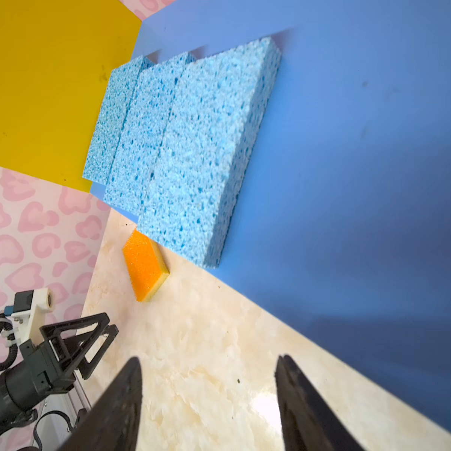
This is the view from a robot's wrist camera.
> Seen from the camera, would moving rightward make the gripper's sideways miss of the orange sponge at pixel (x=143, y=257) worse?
Yes
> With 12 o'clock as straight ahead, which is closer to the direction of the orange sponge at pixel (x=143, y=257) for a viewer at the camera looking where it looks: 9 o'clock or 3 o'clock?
9 o'clock
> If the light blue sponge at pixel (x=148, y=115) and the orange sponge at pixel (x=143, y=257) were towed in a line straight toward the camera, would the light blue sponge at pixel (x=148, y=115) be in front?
Yes
